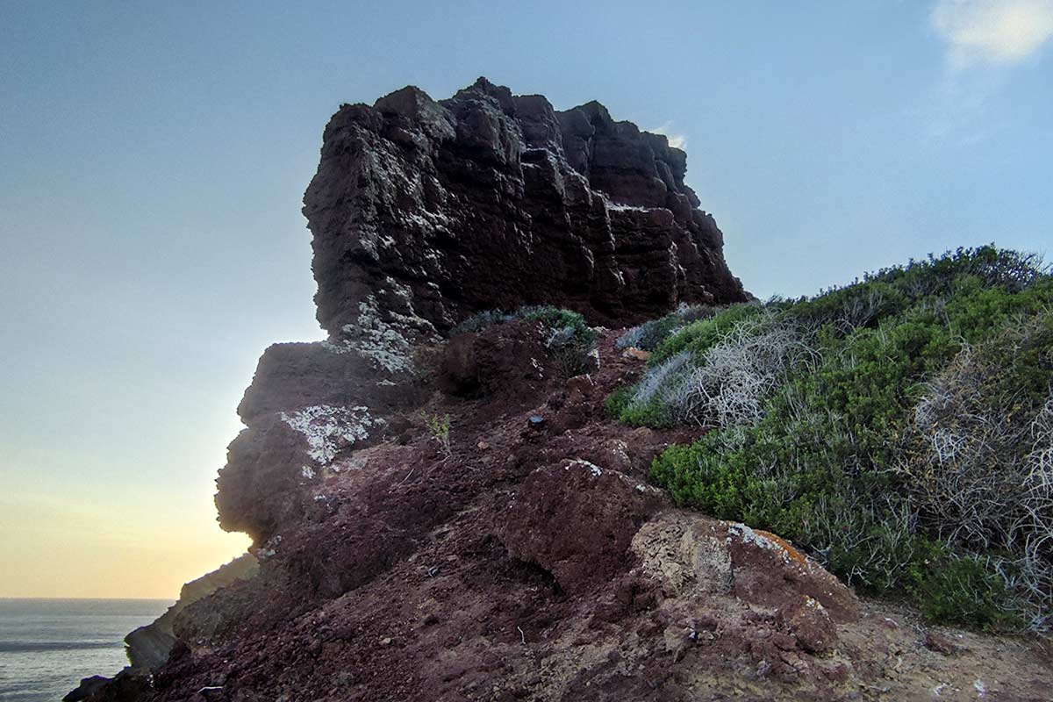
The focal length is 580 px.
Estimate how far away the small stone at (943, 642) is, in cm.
289.5
